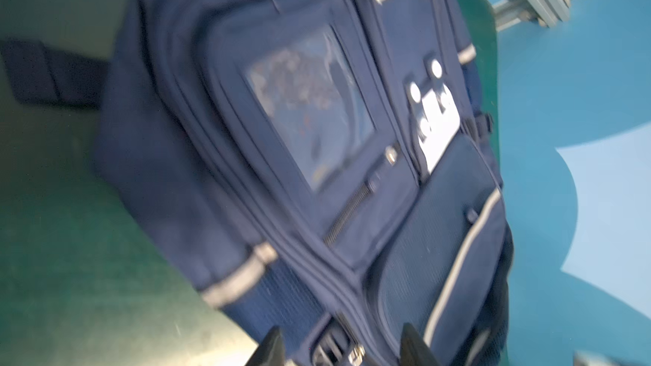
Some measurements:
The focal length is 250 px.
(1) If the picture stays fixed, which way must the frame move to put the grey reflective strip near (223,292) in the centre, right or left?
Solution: left
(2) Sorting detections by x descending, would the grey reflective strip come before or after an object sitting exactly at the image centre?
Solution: after
